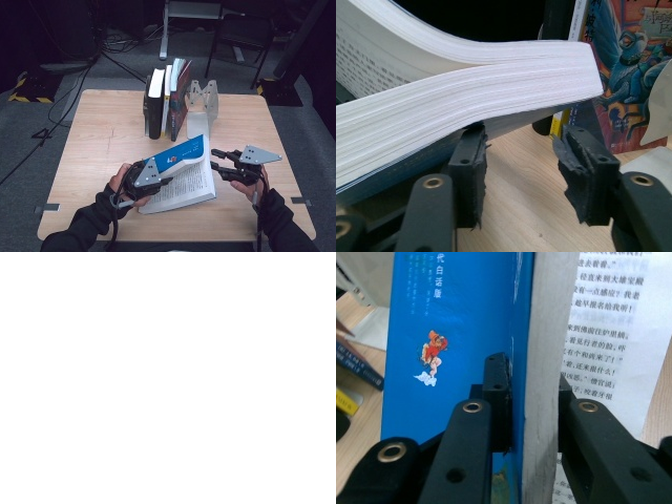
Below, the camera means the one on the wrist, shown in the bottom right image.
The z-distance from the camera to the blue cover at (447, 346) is 0.15 m.
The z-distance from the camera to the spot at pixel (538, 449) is 0.07 m.
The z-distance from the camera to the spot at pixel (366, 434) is 0.25 m.
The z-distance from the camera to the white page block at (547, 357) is 0.06 m.
